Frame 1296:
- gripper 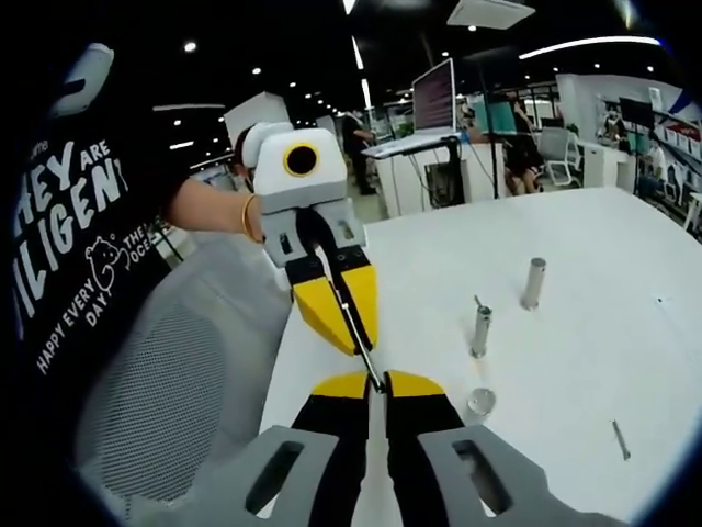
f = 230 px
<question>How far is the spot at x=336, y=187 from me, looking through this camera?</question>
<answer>7.1 inches</answer>
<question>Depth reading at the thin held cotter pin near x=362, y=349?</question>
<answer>4.4 inches</answer>
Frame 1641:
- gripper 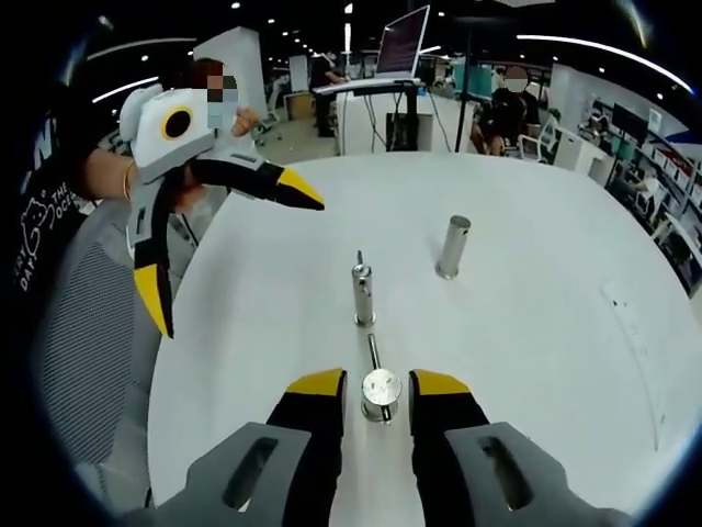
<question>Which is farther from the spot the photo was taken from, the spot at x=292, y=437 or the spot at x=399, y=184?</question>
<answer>the spot at x=399, y=184</answer>
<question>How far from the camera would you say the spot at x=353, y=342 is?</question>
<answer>7.4 inches</answer>
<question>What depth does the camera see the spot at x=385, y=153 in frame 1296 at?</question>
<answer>21.4 inches</answer>
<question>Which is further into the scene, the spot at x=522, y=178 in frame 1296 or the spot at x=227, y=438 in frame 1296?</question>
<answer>the spot at x=522, y=178 in frame 1296</answer>
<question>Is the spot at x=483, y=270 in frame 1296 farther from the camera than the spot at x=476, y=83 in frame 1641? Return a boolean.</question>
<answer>false</answer>
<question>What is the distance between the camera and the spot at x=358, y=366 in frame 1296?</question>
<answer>9.4 inches</answer>
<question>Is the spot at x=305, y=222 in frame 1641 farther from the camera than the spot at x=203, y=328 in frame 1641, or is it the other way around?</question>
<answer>the spot at x=305, y=222 in frame 1641</answer>
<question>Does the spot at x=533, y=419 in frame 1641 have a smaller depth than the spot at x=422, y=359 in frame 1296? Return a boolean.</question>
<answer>true</answer>
